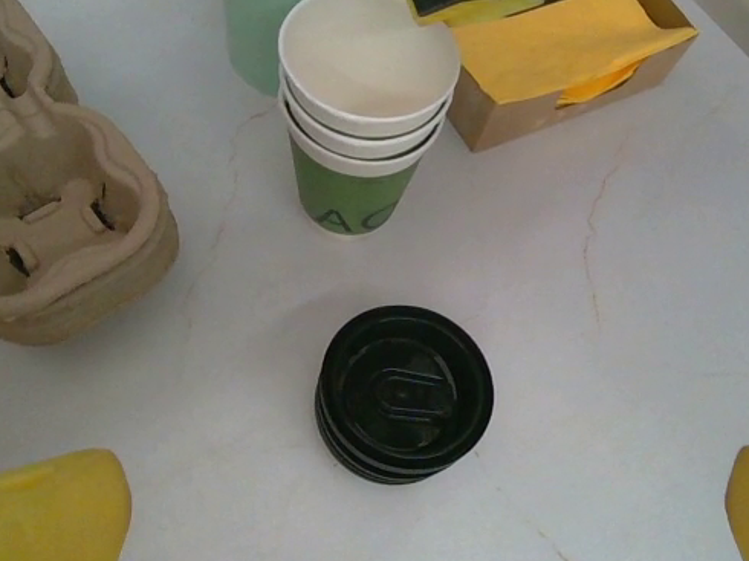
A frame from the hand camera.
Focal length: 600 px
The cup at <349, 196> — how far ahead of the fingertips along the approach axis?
260 mm

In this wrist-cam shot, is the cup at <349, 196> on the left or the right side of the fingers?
left

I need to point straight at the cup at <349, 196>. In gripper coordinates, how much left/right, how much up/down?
left: 42 mm and down: 48 mm

